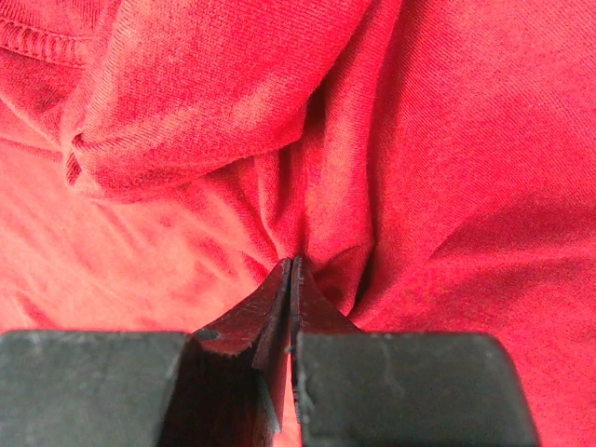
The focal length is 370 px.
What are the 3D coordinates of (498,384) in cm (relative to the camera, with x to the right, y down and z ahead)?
(1.6, 1.4, 3.1)

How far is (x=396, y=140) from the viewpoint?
4.38 inches

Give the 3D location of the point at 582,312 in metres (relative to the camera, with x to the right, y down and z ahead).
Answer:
(0.098, 0.032, 0.128)

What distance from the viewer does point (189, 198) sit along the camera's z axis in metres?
0.150

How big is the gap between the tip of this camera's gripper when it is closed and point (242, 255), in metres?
0.026

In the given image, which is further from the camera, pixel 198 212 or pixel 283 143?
pixel 198 212

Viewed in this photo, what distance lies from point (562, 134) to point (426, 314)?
0.083m

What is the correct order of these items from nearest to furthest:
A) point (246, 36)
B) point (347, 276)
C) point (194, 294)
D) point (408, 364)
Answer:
point (408, 364), point (246, 36), point (347, 276), point (194, 294)

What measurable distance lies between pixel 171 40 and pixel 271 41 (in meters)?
0.022

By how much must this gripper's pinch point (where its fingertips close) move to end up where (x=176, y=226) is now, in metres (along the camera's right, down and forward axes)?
(-0.055, -0.016, 0.022)

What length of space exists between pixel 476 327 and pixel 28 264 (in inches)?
10.33

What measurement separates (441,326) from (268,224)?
0.083 m

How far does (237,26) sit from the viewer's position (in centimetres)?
7.9

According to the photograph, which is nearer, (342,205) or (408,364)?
(408,364)

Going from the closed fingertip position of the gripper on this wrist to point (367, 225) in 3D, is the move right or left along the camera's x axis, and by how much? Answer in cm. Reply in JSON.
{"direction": "right", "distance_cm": 2.6}

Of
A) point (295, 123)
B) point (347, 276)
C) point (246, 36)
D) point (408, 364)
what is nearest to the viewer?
point (408, 364)

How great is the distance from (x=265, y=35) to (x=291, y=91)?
1.4cm

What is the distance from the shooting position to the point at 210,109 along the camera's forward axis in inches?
3.55

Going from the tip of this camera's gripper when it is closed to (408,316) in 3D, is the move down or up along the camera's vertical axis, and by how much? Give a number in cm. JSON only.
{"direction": "down", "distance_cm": 2.2}

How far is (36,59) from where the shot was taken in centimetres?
12.6

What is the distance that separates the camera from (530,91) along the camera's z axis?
0.324 feet

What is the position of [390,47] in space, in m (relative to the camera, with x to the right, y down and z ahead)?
(0.024, -0.048, 0.101)

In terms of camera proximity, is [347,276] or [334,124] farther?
[347,276]

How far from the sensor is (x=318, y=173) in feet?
0.404

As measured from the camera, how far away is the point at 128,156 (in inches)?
3.73

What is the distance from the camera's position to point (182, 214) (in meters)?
0.161

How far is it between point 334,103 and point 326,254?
52 mm
